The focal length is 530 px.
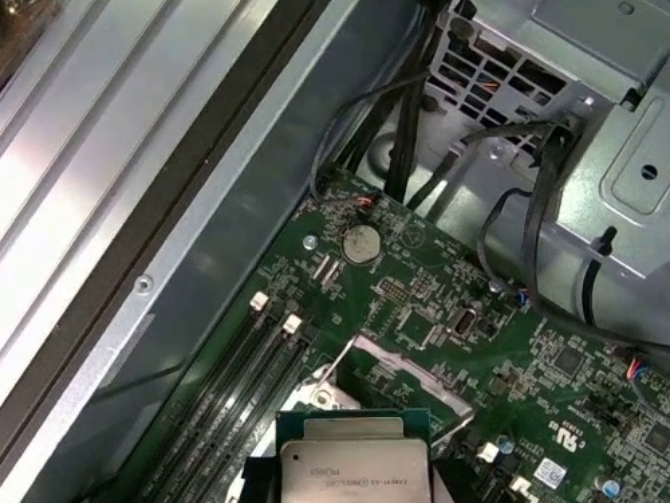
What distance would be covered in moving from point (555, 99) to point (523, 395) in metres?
0.15

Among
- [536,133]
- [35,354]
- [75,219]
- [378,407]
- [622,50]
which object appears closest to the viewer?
[35,354]

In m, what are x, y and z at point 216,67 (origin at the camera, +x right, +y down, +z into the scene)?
(-0.074, -0.114, 0.325)

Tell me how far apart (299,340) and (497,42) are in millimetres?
164

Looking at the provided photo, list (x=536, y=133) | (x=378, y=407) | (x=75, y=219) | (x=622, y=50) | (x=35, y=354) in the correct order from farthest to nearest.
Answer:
(x=75, y=219)
(x=378, y=407)
(x=536, y=133)
(x=622, y=50)
(x=35, y=354)

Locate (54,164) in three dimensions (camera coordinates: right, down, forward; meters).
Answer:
(-0.175, -0.054, 0.322)

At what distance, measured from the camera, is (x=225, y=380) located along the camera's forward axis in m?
0.28

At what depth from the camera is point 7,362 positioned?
0.31 metres

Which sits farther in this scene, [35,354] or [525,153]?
[525,153]

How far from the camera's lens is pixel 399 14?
0.26 m

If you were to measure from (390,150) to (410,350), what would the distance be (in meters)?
0.11

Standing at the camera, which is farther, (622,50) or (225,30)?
(225,30)

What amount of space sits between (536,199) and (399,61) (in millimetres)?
120

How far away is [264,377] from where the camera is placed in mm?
280

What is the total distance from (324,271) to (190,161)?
0.15m

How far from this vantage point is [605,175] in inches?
8.01

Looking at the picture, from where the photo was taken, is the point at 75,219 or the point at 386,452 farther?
the point at 75,219

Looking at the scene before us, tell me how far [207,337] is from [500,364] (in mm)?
155

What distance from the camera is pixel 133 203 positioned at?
31.9 centimetres

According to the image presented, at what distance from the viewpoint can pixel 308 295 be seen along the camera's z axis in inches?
11.20

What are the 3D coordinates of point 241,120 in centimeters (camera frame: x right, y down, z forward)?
(-2.5, -3.5, 14.0)

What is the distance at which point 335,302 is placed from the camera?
28.4cm

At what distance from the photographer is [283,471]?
142mm
